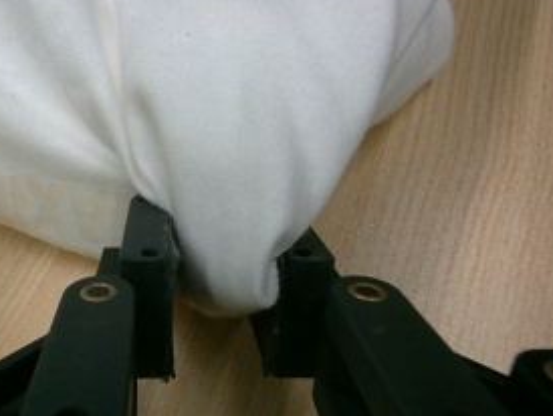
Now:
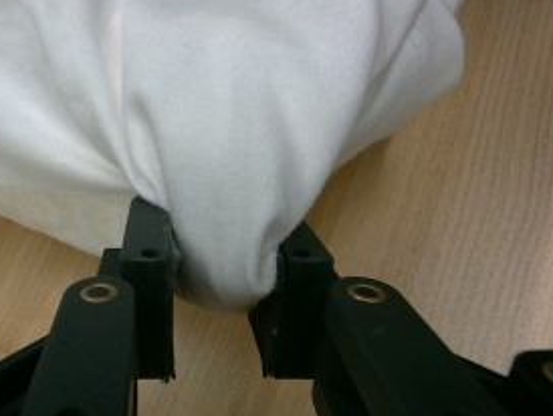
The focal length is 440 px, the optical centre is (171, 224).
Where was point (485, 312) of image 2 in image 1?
[438, 274]
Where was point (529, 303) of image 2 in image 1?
[488, 263]
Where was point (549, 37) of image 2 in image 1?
out of view
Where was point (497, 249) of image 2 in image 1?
[452, 200]
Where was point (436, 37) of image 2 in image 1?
moved
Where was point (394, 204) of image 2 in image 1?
hidden
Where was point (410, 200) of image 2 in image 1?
hidden
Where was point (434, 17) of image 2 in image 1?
moved
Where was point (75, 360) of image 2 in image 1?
on the gripper
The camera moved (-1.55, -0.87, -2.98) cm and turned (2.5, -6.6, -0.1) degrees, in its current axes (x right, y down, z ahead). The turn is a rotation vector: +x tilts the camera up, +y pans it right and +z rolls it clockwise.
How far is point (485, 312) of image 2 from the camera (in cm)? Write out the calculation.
Same point in image 1: (438, 274)
Lens distortion: small
Without the rotation = (438, 274) rotated by (-2.5, 6.6, 0.1) degrees = (515, 299)
Disparity in x = 515 - 485 = 30 px
Pixels from centre = 515 - 171 = 344 px
Depth = (focal length * move right - pixels from centre * move ahead) / disparity = (440 * (-1.55) - 344 * (-2.98)) / 30 = (-682 - (-1025.12)) / 30 = 343.12 / 30 = 11.4 cm
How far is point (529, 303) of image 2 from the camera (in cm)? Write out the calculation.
Same point in image 1: (488, 263)
Lens distortion: small
Without the rotation = (488, 263) rotated by (-2.5, 6.6, 0.1) degrees = (574, 288)
Disparity in x = 574 - 529 = 45 px
Pixels from centre = 574 - 171 = 403 px
Depth = (focal length * move right - pixels from centre * move ahead) / disparity = (440 * (-1.55) - 403 * (-2.98)) / 45 = (-682 - (-1200.94)) / 45 = 518.94 / 45 = 11.5 cm
